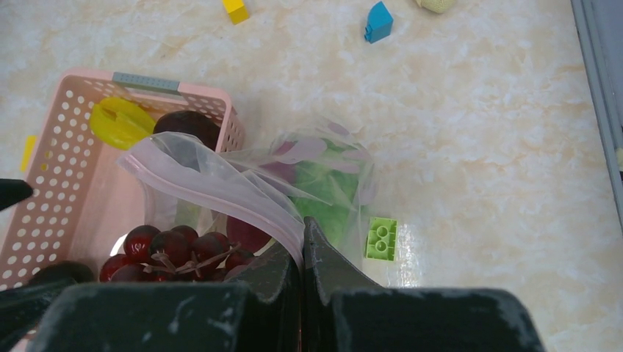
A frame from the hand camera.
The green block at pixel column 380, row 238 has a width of 3.2 centimeters.
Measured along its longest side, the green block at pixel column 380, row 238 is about 4.8 centimeters.
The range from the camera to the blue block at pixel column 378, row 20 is 39.4 centimeters.
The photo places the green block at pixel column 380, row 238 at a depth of 36.5 centimeters.
